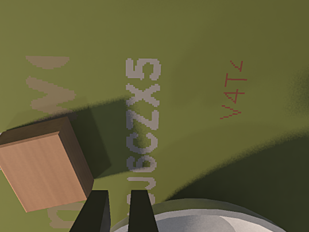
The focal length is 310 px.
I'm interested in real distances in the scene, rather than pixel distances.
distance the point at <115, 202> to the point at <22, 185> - 2 in
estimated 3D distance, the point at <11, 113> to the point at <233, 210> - 4 in
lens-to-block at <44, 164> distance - 5 in
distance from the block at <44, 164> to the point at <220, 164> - 3 in
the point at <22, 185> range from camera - 5 in
